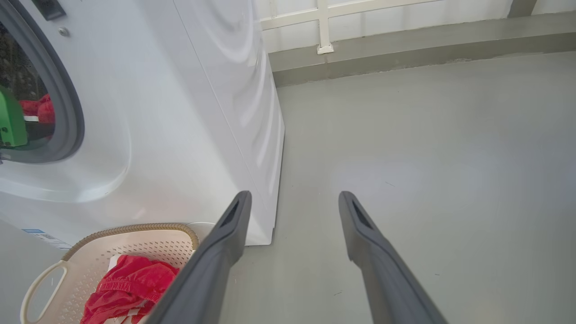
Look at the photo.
Check whether the distance from the camera to the spot at (82, 87) exceeds 470mm.
no
Farther one, the spot at (356, 304) or the spot at (304, 140)?
the spot at (304, 140)
Along the viewing direction, how far away is the blue label sticker at (42, 236)?
roughly 525mm
what depth is the spot at (108, 29) at
roughly 182mm
